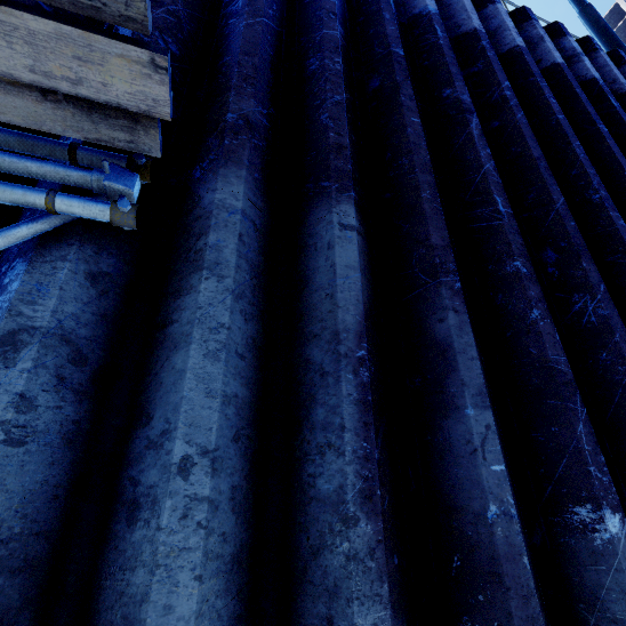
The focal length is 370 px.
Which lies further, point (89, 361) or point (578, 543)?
point (578, 543)

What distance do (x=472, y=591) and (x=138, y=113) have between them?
1.76 m

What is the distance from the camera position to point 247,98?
1.87m

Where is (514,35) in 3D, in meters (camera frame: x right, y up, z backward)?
(2.01, 2.74, -3.59)

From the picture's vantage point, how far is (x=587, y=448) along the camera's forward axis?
140 cm

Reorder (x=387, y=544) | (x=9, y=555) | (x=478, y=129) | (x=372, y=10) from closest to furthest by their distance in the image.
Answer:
(x=9, y=555)
(x=387, y=544)
(x=478, y=129)
(x=372, y=10)

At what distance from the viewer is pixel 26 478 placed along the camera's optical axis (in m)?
0.95

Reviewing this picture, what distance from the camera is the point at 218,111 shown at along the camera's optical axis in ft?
6.02

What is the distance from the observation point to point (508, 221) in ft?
6.58

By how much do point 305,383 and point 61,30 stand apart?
1140 millimetres

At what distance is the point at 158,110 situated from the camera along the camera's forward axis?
1.04 meters

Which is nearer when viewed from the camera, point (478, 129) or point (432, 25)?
point (478, 129)

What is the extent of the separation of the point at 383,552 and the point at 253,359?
721 mm

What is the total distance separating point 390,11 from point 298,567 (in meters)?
3.72

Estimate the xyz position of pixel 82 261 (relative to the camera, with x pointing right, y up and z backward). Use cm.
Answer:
(-75, 17, -124)

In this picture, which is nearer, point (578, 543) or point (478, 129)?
point (578, 543)

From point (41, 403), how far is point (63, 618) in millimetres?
526

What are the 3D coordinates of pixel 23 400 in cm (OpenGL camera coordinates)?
(-75, -23, -99)

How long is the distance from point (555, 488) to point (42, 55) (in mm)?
2113

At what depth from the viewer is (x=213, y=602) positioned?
0.90m

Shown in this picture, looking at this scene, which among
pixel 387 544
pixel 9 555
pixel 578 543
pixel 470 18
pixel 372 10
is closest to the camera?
pixel 9 555

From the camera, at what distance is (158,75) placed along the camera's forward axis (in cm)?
96

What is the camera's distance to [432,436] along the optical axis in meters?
1.35
